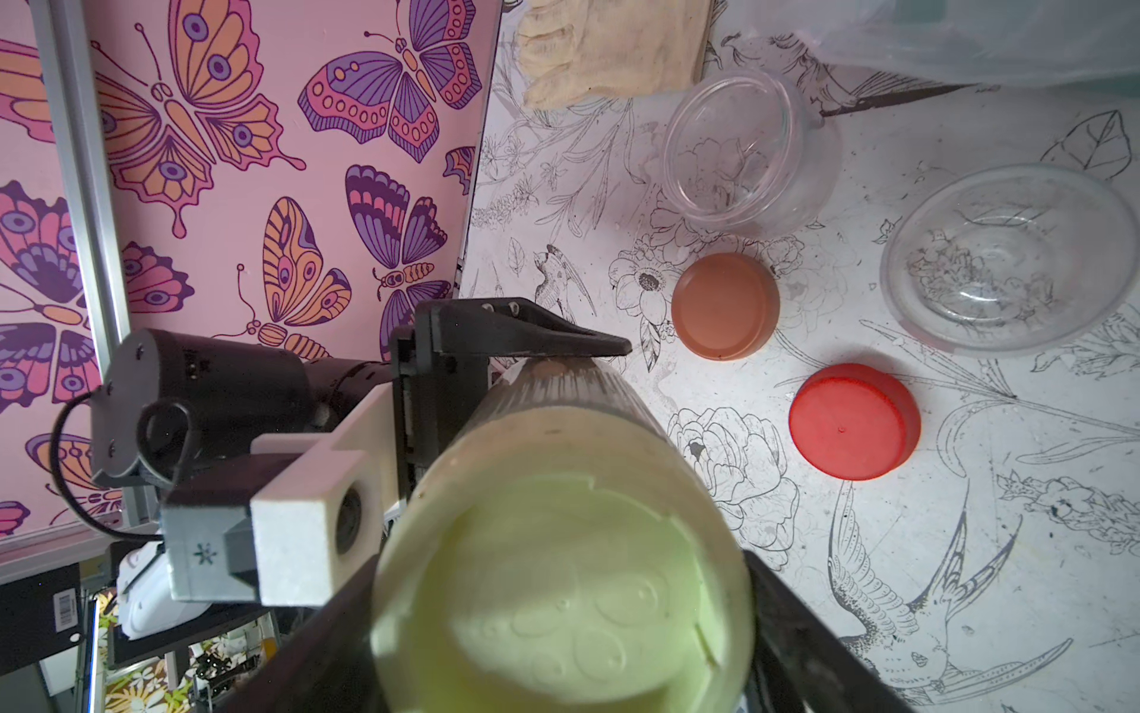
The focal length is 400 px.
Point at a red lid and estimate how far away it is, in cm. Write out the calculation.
Position in the image: (853, 418)
Endpoints: (834, 477), (875, 369)
Apparent span = √((875 - 834)² + (477 - 369)²) = 116 px
Actual span ≈ 7.1 cm
Depth = focal length · actual span / apparent span = 400 · 7.1 / 116 = 24.5 cm
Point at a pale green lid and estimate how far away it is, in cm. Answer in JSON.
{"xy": [556, 592], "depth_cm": 8.0}
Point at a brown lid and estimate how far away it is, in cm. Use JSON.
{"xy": [724, 306], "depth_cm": 32.2}
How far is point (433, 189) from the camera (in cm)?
63.4
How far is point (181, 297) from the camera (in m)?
0.487
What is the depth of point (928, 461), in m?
0.256
